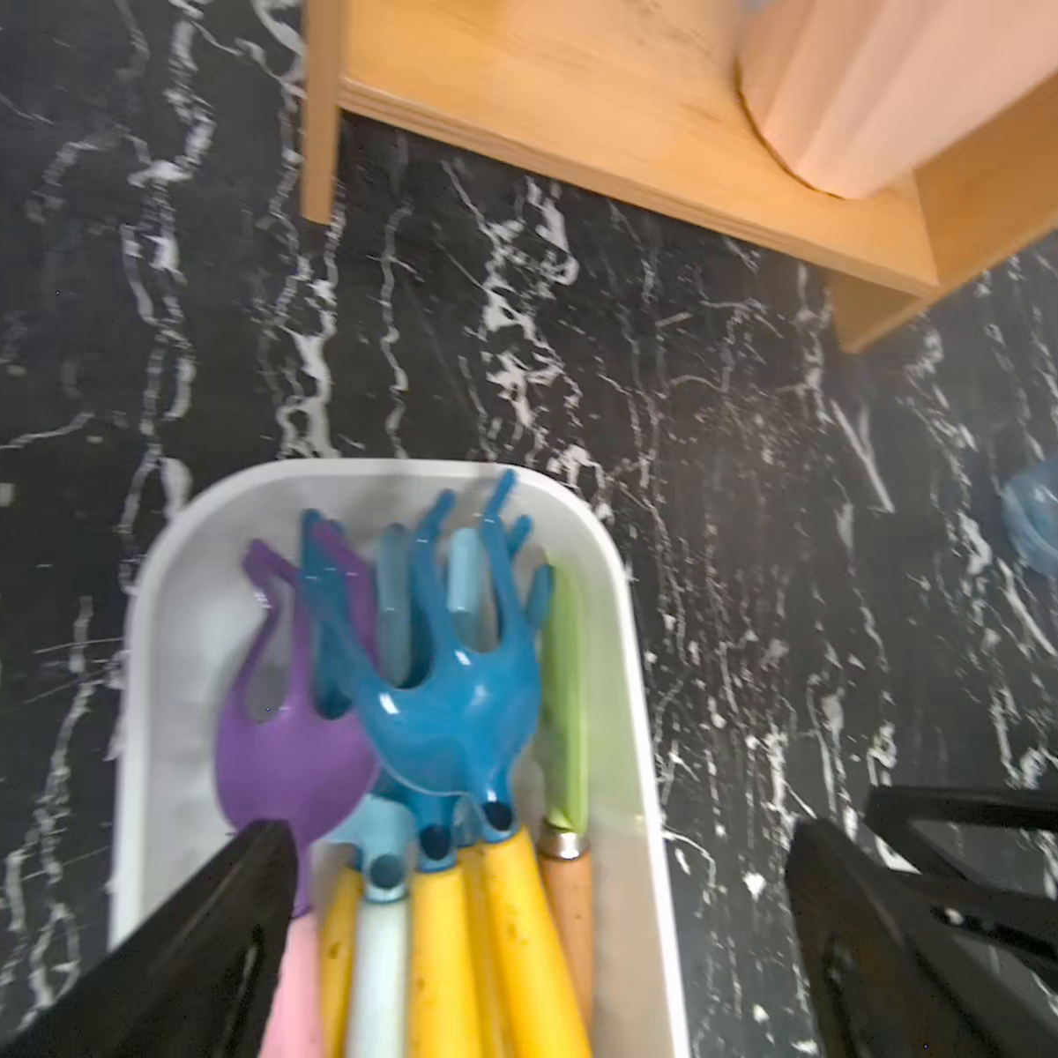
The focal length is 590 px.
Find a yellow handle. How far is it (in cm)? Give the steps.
Pixel: (537, 979)
Edge pixels: (497, 959), (559, 941)
Apparent size = √((559 − 497)² + (959 − 941)²) = 65 px
Physical size ≈ 2.1 cm
Distance from the camera = focal length × physical size / apparent size = 590 × 2.1 / 65 = 19.1 cm
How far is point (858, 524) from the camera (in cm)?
37.3
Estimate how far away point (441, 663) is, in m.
0.195
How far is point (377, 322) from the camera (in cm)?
28.2
